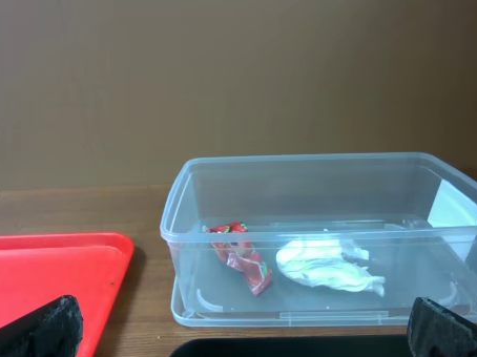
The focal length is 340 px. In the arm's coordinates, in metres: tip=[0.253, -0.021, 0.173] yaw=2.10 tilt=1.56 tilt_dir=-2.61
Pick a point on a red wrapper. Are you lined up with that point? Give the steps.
Red wrapper: pixel (237, 253)
Going straight down, the gripper lands: below the picture
Offset right in the picture ~ -0.010 m
Offset up in the picture ~ 0.171 m
Picture right, in the arm's axes = (cos(yaw), sin(yaw)) = (cos(2.10), sin(2.10)) = (-0.505, 0.863)
Picture up, in the arm's axes = (-sin(yaw), cos(yaw)) = (-0.863, -0.505)
Move = offset right * picture right + offset up * picture up = -0.010 * (-0.505, 0.863) + 0.171 * (-0.863, -0.505) = (-0.143, -0.095) m
Goal = tip + move = (0.253, -0.021) + (-0.143, -0.095) = (0.110, -0.116) m
Length of the move = sqrt((-0.143)**2 + (-0.095)**2) = 0.172 m
Lined up (within 0.02 m)? 0.172 >= 0.02, so no
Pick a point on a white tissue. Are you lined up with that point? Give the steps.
White tissue: pixel (312, 263)
Going straight down, the gripper lands: below the picture
Offset right in the picture ~ 0.056 m
Offset up in the picture ~ 0.178 m
Picture right, in the arm's axes = (cos(yaw), sin(yaw)) = (cos(2.10), sin(2.10)) = (-0.505, 0.863)
Picture up, in the arm's axes = (-sin(yaw), cos(yaw)) = (-0.863, -0.505)
Move = offset right * picture right + offset up * picture up = 0.056 * (-0.505, 0.863) + 0.178 * (-0.863, -0.505) = (-0.182, -0.042) m
Goal = tip + move = (0.253, -0.021) + (-0.182, -0.042) = (0.071, -0.063) m
Length of the move = sqrt((-0.182)**2 + (-0.042)**2) = 0.187 m
Lined up (within 0.02 m)? 0.187 >= 0.02, so no
